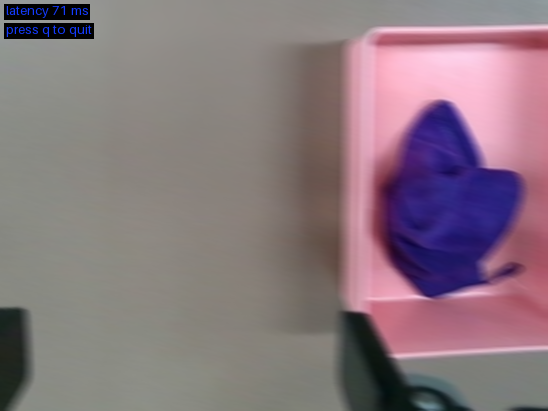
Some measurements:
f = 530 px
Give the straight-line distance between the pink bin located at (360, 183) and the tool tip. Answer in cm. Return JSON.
{"answer_cm": 37.8}
